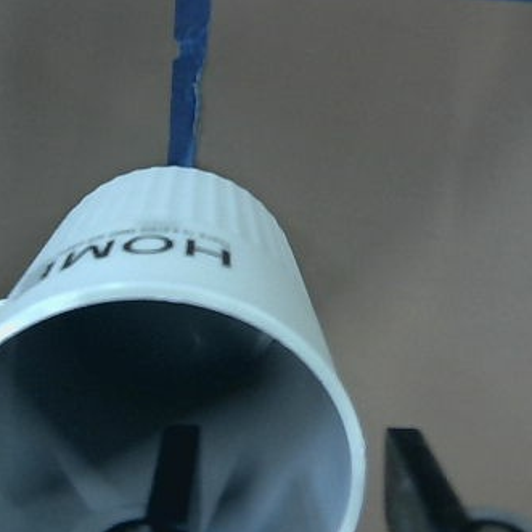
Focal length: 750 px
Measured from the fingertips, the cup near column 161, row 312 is 78 millimeters away.
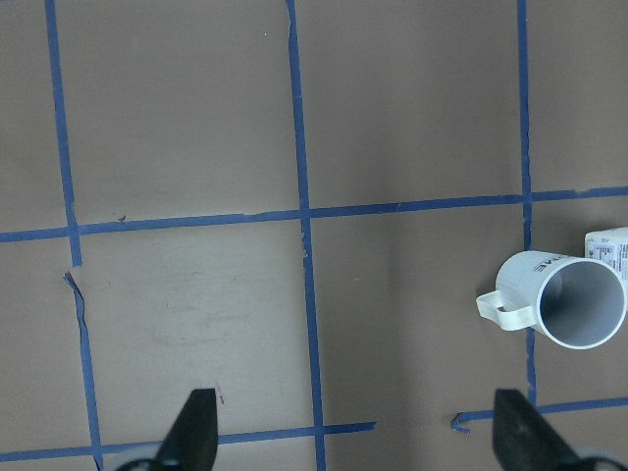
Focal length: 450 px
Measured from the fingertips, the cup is 402 millimeters away.
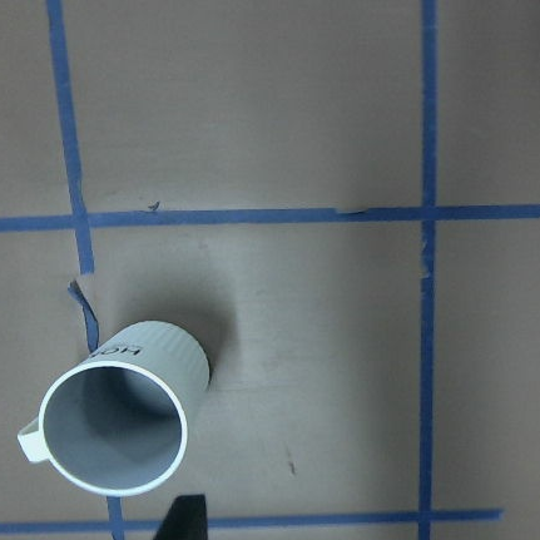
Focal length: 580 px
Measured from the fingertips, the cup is 286 millimeters away.
